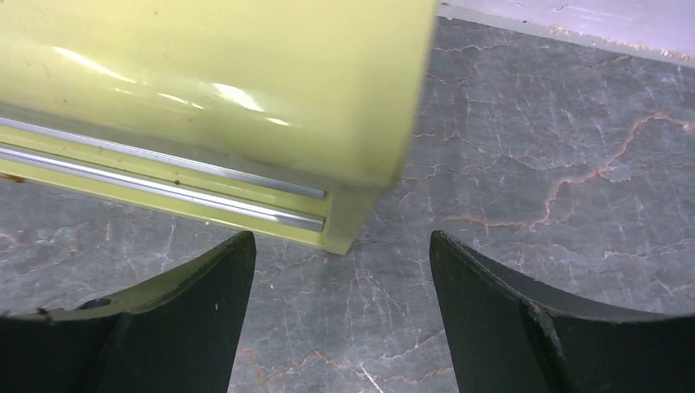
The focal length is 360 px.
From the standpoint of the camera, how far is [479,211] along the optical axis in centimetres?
26.4

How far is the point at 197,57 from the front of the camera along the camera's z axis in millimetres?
73

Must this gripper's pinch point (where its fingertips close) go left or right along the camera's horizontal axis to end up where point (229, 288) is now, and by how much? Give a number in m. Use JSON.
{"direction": "left", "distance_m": 0.036}

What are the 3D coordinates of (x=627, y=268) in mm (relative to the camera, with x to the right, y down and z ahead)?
(209, 53, 261)

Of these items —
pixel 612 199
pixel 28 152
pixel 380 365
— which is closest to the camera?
pixel 28 152

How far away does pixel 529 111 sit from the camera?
291 mm

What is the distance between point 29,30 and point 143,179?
117 mm

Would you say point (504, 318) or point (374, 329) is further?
point (374, 329)

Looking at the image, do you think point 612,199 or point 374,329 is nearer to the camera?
point 374,329

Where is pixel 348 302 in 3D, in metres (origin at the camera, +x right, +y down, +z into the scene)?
(0.002, 0.071, 0.238)

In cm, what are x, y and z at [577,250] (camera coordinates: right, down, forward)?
(17.2, 3.9, 26.2)

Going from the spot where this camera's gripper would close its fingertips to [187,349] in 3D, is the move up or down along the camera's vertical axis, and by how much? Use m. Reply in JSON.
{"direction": "down", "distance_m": 0.020}

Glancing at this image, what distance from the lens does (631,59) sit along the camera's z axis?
1.032ft

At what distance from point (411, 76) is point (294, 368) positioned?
20.6 cm

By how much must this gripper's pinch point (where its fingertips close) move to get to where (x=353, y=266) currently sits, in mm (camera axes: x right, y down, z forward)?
(7, 31, 96)

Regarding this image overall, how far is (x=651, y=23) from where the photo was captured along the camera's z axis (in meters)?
0.308

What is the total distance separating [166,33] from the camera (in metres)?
0.073

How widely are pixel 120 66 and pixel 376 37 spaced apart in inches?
2.13

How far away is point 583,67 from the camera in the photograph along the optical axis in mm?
308

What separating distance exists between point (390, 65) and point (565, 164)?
26.4 centimetres

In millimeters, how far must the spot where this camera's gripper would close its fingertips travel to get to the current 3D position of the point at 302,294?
104

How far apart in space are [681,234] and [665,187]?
1.49 inches

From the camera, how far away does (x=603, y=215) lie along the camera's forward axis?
0.271m

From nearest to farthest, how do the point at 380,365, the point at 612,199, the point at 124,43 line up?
1. the point at 124,43
2. the point at 380,365
3. the point at 612,199

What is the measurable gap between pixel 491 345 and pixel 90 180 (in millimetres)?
243

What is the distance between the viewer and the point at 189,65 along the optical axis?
73 millimetres
